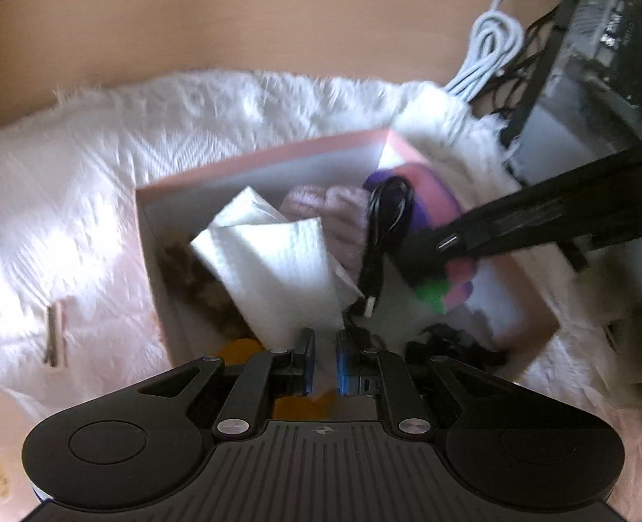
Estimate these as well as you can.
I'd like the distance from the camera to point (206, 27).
173mm.
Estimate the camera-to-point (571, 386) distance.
169mm.
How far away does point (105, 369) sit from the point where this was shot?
150mm.
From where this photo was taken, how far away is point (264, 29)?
192mm.
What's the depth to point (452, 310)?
201mm.
